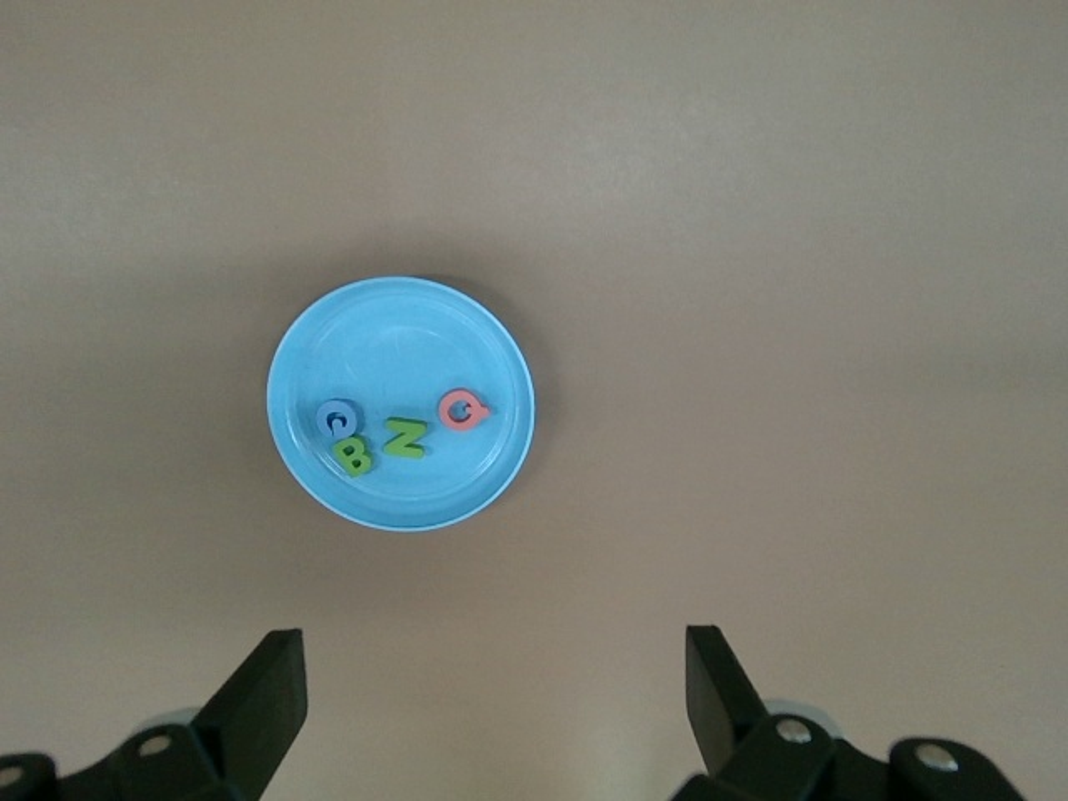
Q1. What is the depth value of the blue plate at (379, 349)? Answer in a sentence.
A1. The blue plate at (379, 349) appears at a camera distance of 19.2 inches.

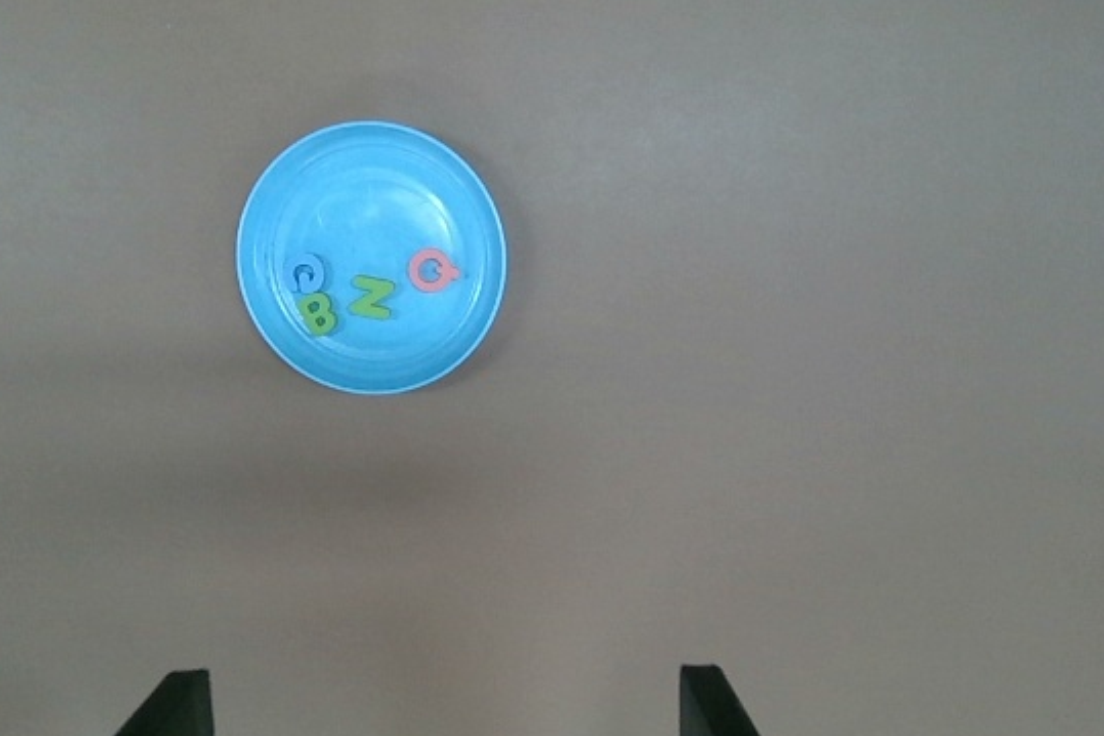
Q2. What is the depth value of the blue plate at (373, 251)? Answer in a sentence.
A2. The blue plate at (373, 251) appears at a camera distance of 23.5 inches.

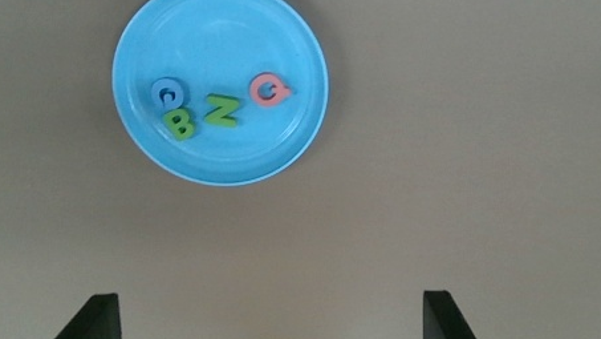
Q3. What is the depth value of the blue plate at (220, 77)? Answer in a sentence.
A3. The blue plate at (220, 77) appears at a camera distance of 19.3 inches.

